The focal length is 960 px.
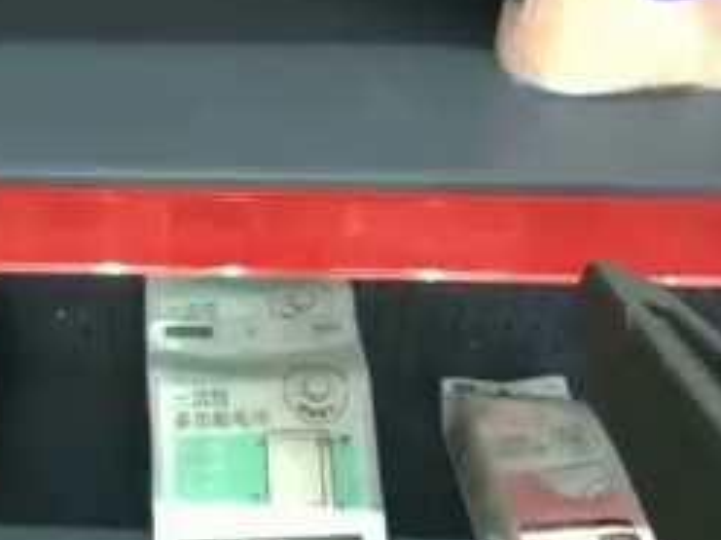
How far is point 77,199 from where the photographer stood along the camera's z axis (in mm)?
421

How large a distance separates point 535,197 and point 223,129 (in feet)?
0.472

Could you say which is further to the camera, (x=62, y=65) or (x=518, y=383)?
(x=518, y=383)

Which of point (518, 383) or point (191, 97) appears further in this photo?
point (518, 383)

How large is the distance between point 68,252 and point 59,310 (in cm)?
43.7

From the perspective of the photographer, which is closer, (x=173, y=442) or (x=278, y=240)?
(x=278, y=240)

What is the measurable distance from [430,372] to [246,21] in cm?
44.4

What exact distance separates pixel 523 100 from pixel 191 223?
0.183 meters

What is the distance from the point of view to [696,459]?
0.112 metres

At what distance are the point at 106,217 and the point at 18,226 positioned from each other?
41 mm

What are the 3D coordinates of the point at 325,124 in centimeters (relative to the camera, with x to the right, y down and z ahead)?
(-1.9, -6.9, 47.4)

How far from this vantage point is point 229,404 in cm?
73.8

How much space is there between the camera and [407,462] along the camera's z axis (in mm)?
812

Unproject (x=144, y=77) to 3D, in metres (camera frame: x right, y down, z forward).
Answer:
(-0.114, -0.102, 0.503)

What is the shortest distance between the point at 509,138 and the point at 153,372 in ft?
1.211

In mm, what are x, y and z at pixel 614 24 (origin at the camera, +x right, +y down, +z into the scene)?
(115, -115, 500)

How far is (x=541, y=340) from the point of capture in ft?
3.009

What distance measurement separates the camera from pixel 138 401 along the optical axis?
2.808 feet

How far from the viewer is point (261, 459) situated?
725mm

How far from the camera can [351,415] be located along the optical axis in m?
0.754

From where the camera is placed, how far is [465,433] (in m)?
0.835
